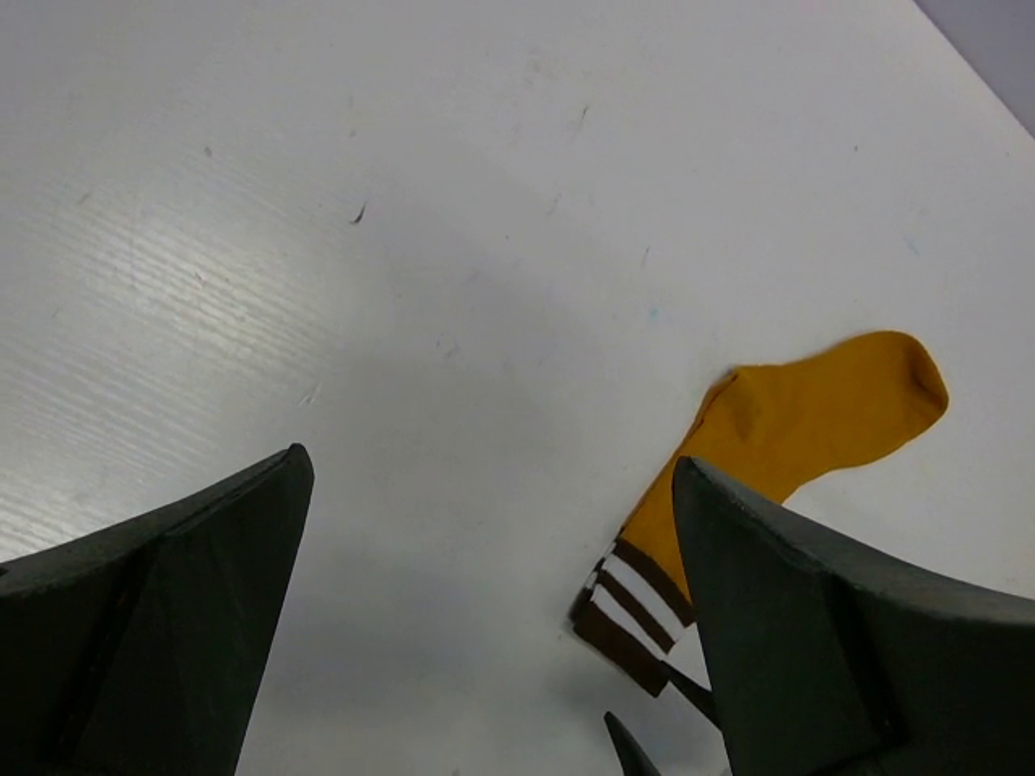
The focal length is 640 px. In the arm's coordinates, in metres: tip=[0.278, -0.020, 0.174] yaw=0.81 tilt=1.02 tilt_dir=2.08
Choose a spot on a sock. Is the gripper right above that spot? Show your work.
Sock: pixel (778, 427)
Spot straight below the gripper: (351, 451)
Offset right in the image: about 0.269 m
Offset up in the image: about 0.016 m
Image right, in the arm's axes = (cos(yaw), sin(yaw)) = (cos(0.81), sin(0.81)) = (0.689, 0.724)
Image up, in the arm's axes = (-sin(yaw), cos(yaw)) = (-0.724, 0.689)
Move = offset right * image right + offset up * image up = 0.269 * (0.689, 0.724) + 0.016 * (-0.724, 0.689) = (0.174, 0.206) m
New position = tip + move = (0.278, -0.020) + (0.174, 0.206) = (0.452, 0.186) m
Distance to move = sqrt(0.174^2 + 0.206^2) = 0.270 m
Lined up (within 0.02 m)? 0.270 >= 0.02, so no
